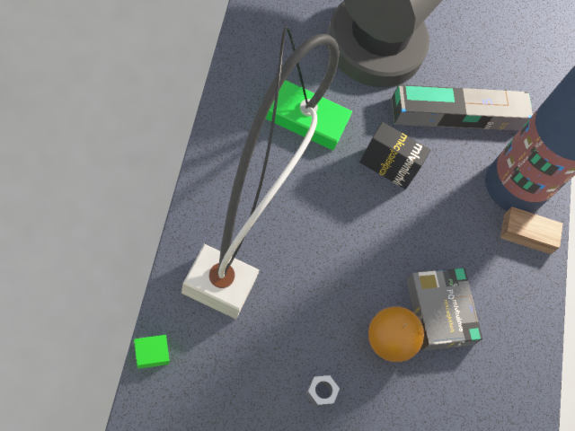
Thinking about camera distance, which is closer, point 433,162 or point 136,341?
point 136,341

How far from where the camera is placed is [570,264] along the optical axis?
200.1 cm

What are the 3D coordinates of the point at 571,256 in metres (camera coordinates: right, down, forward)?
(0.695, 0.100, 2.011)

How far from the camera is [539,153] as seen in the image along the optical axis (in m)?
0.980

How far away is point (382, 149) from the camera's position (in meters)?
1.041

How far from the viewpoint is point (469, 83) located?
117.7 centimetres

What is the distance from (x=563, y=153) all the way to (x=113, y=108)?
1266mm

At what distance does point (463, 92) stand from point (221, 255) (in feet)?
1.393

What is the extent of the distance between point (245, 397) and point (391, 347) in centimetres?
17.6

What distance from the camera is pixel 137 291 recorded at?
179.3cm

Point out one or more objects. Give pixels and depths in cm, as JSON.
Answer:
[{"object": "block", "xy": [151, 351], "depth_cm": 92.8}]

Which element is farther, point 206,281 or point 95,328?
point 95,328

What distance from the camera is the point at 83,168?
1.891 meters

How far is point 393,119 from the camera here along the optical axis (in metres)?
1.128

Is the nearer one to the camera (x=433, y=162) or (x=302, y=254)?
(x=302, y=254)

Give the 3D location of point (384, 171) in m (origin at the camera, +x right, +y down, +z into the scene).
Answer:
(0.127, -0.057, 1.080)

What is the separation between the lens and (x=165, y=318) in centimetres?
96.4

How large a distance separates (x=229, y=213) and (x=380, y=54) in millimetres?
365
